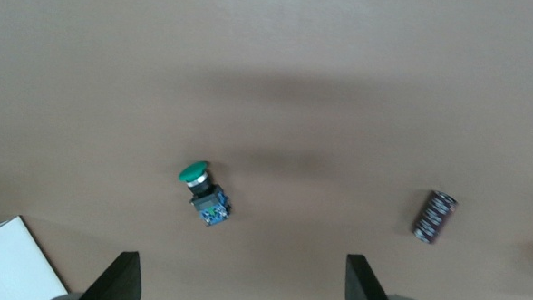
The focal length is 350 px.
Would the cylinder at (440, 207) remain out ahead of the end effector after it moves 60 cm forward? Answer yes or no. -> no
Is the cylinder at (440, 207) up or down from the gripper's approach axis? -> down
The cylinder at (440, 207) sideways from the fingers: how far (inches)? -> right 8.7 in
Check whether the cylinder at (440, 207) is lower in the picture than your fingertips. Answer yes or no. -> no
